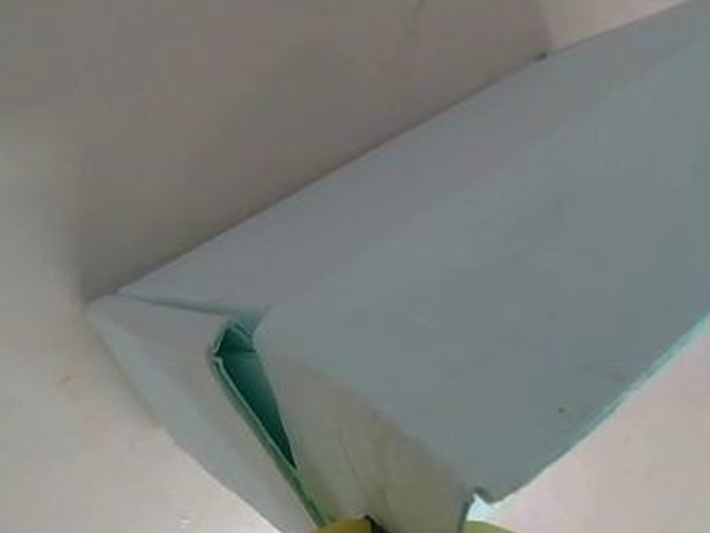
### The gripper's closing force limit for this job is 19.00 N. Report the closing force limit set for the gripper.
19.00 N

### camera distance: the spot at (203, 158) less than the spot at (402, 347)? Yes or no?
No

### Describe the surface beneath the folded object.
A plain, pale off-white surface.

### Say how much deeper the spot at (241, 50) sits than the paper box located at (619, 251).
I'd say 11.5 cm.

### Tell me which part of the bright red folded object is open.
It's pale blue-green, not red.

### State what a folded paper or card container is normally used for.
It is normally used to hold, store or package items.

